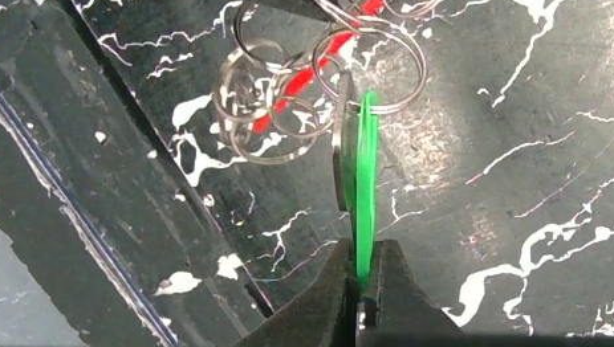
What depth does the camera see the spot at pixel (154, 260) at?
About 34 cm
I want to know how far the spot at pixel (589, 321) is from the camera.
About 27 cm
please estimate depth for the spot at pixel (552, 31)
About 23 cm
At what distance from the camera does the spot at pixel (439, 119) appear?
About 26 cm
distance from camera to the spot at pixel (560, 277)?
About 26 cm
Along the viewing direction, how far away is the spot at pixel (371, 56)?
About 26 cm
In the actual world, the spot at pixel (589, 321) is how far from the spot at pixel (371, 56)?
About 17 cm
